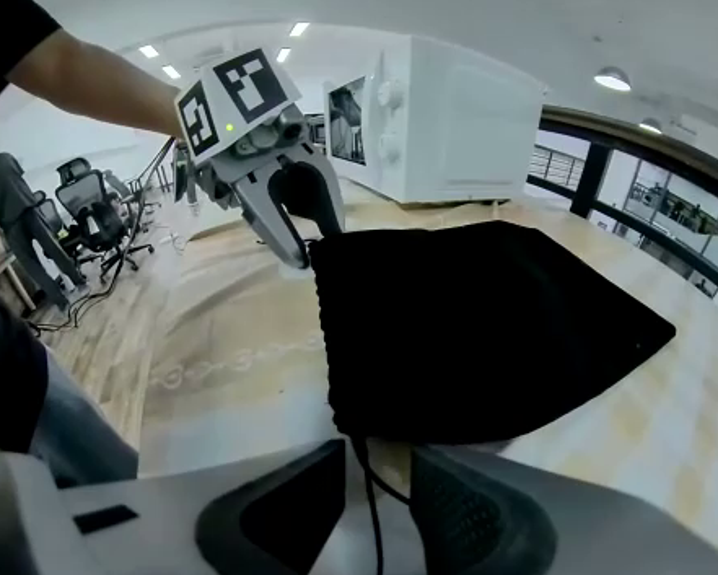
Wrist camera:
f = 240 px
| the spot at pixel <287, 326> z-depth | 18 centimeters |
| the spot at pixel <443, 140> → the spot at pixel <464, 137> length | 4 centimeters |
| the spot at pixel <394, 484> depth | 9 centimeters |
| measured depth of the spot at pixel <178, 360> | 15 centimeters |
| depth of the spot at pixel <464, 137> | 34 centimeters |
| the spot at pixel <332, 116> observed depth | 57 centimeters |
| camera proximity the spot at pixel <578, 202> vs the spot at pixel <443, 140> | The spot at pixel <443, 140> |
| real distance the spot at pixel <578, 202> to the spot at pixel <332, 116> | 70 centimeters |
